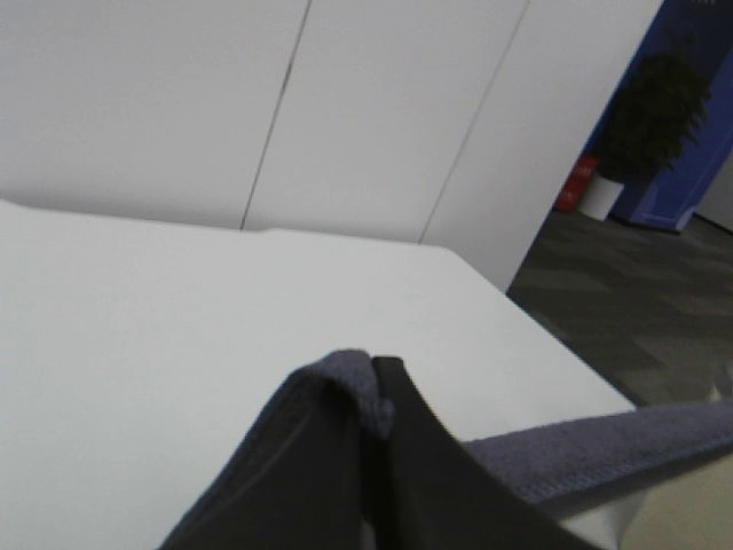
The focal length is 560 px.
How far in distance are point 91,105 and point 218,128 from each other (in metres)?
0.174

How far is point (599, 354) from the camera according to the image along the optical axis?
8.602ft

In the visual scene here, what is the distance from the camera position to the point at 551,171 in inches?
50.95

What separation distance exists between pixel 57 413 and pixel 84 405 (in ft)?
0.070

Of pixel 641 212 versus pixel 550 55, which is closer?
pixel 550 55

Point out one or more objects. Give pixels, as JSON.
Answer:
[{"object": "towel", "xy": [617, 446]}]

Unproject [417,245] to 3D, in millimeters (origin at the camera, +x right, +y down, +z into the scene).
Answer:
(104, -8, 1107)

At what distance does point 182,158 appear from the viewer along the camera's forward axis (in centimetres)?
85.7

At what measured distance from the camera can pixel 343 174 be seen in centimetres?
100.6

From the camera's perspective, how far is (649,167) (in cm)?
514.7

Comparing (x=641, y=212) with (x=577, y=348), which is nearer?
(x=577, y=348)

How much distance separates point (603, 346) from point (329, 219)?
212.7 cm

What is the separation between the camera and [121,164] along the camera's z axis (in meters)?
0.821

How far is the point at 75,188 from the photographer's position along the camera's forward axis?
0.808 meters

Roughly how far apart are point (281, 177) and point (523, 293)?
231.0 cm

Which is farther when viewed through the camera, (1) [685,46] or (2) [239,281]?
(1) [685,46]

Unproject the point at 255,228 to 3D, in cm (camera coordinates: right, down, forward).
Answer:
(-18.7, -3.7, 97.3)

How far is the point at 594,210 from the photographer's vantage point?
205.44 inches
